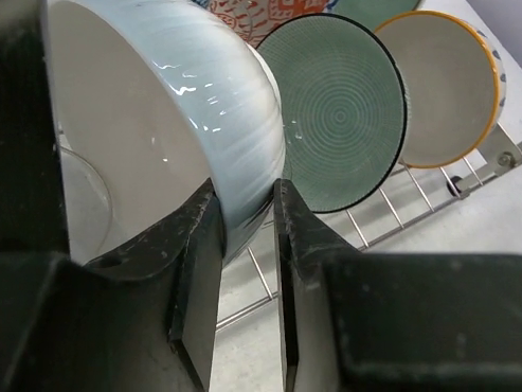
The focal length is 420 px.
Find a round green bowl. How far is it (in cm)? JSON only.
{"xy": [341, 111], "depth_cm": 22.6}
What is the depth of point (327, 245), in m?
0.085
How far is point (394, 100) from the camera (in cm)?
20.5
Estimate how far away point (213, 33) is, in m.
0.135
